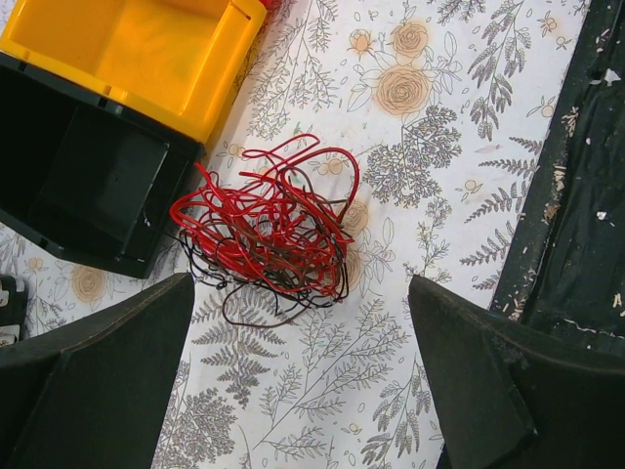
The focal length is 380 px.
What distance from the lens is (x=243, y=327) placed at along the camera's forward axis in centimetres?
31.5

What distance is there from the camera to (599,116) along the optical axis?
26.4cm

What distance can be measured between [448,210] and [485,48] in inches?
4.92

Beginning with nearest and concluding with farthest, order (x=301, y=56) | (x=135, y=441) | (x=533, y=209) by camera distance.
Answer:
(x=135, y=441)
(x=533, y=209)
(x=301, y=56)

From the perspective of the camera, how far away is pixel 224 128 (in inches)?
13.16

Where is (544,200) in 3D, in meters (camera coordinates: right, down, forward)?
(0.174, -0.027, 0.275)

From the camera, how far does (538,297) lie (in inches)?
10.52

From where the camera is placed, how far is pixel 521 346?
0.08 meters

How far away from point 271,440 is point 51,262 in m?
0.27

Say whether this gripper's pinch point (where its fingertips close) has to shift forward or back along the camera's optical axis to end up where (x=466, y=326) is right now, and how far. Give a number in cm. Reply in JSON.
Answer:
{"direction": "back", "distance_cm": 5.1}

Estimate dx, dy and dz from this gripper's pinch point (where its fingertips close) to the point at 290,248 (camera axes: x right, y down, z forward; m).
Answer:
(-0.008, -0.011, 0.113)

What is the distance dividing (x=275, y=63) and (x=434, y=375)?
0.950 feet

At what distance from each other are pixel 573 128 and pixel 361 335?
21.4 cm

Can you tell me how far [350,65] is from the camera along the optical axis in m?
0.31

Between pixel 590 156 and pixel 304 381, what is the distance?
0.866 feet

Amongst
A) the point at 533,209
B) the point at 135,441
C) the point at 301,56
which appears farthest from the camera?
the point at 301,56

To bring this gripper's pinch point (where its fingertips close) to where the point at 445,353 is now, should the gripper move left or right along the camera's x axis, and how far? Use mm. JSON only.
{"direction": "right", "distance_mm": 43}

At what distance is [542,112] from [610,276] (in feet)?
0.40

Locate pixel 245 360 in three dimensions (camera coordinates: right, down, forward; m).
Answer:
(-0.048, 0.100, 0.313)

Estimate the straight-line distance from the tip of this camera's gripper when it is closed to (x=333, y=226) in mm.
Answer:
111

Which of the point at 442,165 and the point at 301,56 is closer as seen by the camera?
the point at 442,165

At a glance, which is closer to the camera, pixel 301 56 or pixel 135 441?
pixel 135 441

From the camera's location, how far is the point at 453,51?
0.29 m

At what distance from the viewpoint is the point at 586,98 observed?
268mm

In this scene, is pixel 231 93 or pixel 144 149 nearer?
pixel 231 93

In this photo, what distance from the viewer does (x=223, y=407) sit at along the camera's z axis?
1.033ft

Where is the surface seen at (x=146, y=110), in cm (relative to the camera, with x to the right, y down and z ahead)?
(-11.5, -9.3, 27.8)
